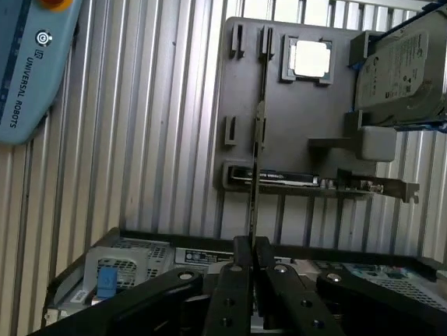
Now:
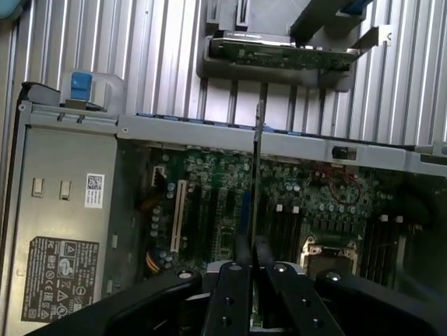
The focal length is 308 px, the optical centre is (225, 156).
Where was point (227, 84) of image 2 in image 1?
[244, 197]
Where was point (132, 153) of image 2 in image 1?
hidden
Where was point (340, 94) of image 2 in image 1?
[358, 203]
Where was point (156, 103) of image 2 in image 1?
[172, 215]
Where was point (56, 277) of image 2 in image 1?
out of view
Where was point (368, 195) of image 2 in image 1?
hidden
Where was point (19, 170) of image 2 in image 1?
out of view
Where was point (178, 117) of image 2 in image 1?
[194, 233]
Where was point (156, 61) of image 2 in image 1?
[171, 173]
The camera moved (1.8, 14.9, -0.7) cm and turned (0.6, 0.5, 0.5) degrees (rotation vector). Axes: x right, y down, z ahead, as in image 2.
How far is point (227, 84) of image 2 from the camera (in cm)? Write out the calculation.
In image 1: (244, 197)
Lens distortion: small
Without the rotation = (244, 197) rotated by (-0.6, -0.5, -0.5) degrees = (242, 200)
Parallax in y = 200 − 84 = 116 px
Pixels from centre = 200 − 156 = 44 px
Depth = (focal length × move down − pixels from centre × move ahead) / parallax = (308 × 14.9 − 44 × (-0.7)) / 116 = (4589.2 − (-30.8)) / 116 = 4620 / 116 = 39.8 cm
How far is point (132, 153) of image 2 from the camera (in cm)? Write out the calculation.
In image 1: hidden, so can't triangulate
Depth ≈ 28.1 cm
